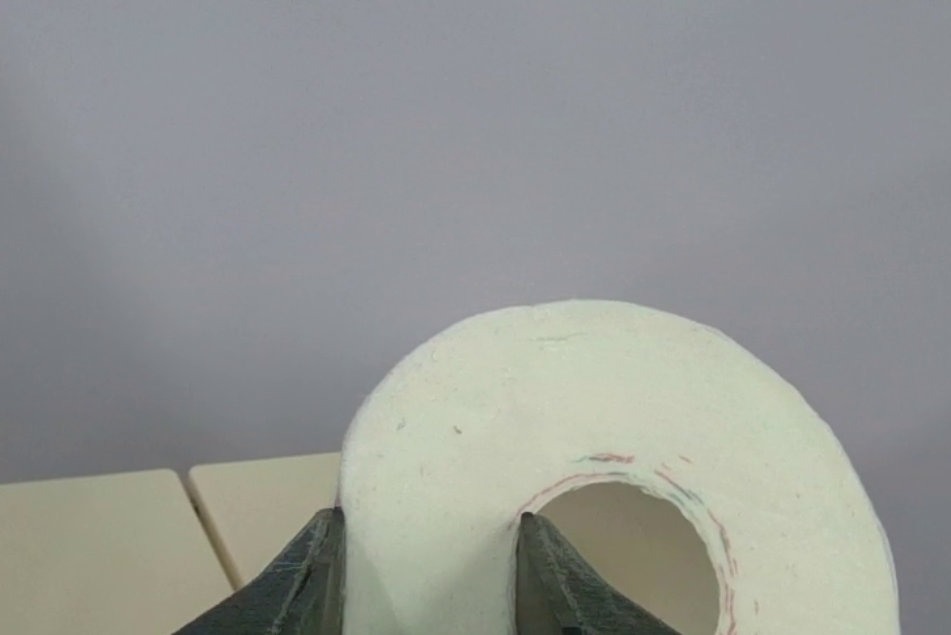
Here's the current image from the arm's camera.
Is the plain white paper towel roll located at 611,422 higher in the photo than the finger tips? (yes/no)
yes
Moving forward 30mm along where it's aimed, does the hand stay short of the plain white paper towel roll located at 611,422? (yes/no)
no
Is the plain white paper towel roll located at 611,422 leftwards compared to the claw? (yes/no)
no
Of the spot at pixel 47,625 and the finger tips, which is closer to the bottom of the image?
the spot at pixel 47,625
